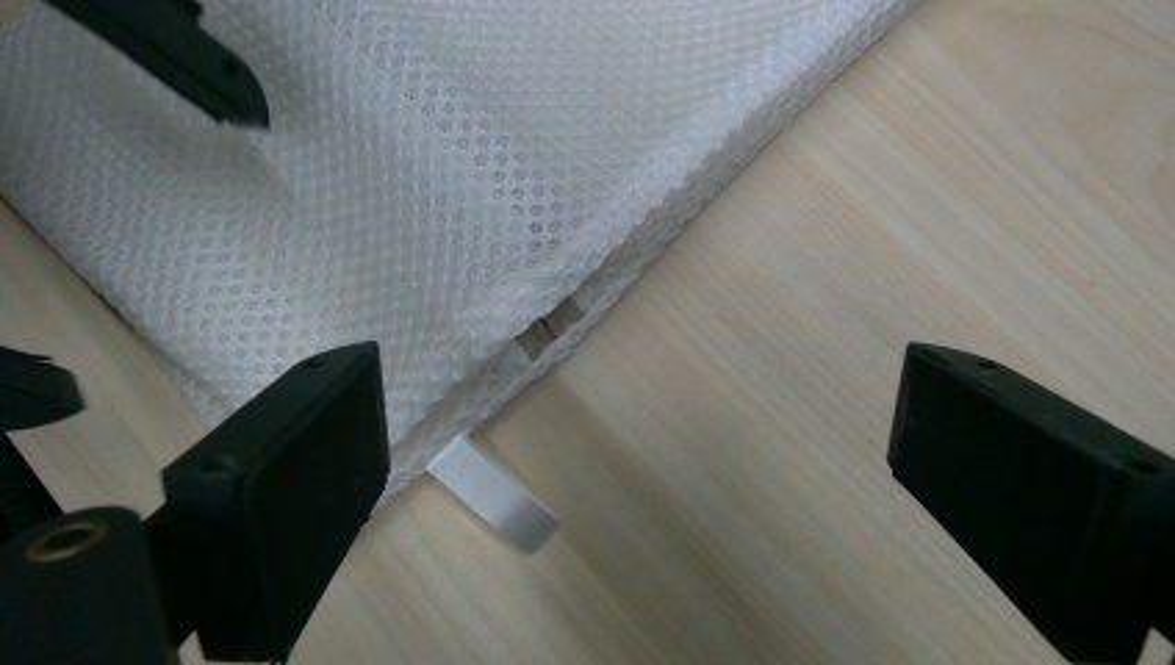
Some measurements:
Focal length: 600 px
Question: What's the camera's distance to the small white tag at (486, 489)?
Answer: 13.8 centimetres

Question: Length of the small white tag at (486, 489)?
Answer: 3.1 centimetres

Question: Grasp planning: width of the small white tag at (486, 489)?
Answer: 1.2 centimetres

